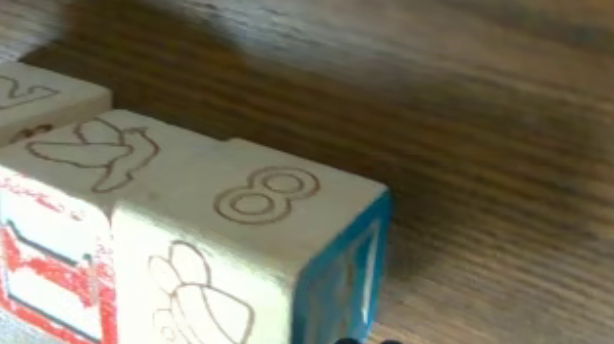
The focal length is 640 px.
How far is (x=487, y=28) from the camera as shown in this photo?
8.6 cm

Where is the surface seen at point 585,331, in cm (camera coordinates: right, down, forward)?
(4.2, 2.4, 9.4)

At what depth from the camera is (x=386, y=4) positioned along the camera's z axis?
9.3 centimetres

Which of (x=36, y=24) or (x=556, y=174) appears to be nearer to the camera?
(x=556, y=174)

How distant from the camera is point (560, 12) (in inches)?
3.15

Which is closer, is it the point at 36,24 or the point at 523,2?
the point at 523,2

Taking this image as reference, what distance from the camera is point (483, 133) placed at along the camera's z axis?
92 millimetres

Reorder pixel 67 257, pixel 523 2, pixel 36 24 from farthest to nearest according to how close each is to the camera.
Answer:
pixel 36 24 > pixel 67 257 > pixel 523 2

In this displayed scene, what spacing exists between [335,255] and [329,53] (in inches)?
1.26

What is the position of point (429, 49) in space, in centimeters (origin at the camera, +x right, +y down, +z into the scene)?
(1.8, -1.8, 9.2)

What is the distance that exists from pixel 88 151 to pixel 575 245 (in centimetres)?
7.9

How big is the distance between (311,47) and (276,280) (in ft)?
0.13

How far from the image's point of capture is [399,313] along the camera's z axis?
0.365ft

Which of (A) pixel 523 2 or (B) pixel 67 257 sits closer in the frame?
(A) pixel 523 2

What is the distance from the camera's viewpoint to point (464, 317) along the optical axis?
0.344 feet

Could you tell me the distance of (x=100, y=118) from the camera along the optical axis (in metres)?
0.12

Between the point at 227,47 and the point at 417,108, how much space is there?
36 mm

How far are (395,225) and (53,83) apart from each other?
7.3 centimetres

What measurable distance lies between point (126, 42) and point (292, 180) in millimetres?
45

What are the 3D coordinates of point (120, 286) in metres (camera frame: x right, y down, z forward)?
(-0.028, 0.017, 0.099)

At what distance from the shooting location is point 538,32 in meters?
0.08

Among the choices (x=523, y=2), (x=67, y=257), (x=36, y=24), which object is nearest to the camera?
(x=523, y=2)

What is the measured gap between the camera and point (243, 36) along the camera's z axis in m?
0.11
